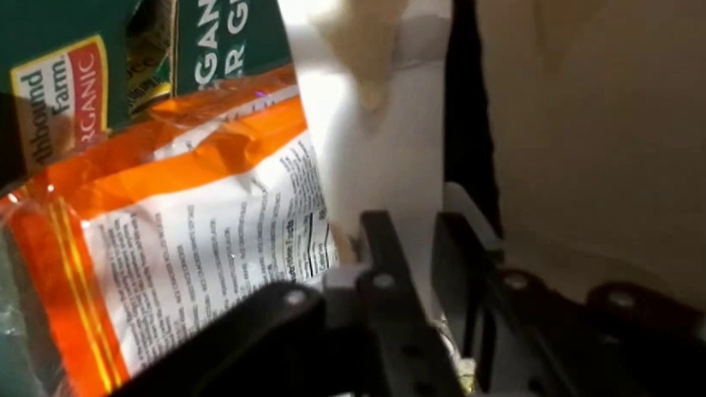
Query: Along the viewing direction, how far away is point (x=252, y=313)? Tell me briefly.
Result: The depth of point (x=252, y=313) is 0.115 m.
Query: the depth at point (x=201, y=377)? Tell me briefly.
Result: From the viewpoint of this photo, point (x=201, y=377) is 0.096 m away.
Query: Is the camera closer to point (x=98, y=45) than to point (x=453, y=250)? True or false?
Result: False.
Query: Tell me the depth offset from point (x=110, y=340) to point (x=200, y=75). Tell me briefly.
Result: The extra depth of point (x=200, y=75) over point (x=110, y=340) is 0.074 m.
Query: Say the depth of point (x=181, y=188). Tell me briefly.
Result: Point (x=181, y=188) lies at roughly 0.289 m from the camera.
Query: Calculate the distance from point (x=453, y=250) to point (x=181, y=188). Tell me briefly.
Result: The estimated distance from point (x=181, y=188) to point (x=453, y=250) is 0.175 m.
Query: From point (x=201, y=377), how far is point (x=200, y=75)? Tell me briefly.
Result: distance from point (x=201, y=377) to point (x=200, y=75) is roughly 0.298 m
